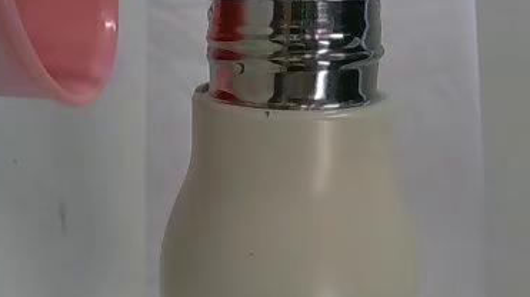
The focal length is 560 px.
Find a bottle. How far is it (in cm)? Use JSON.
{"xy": [289, 252], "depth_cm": 12.0}
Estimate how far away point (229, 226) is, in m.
0.122
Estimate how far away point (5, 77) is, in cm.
11.7
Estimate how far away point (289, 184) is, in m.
0.118
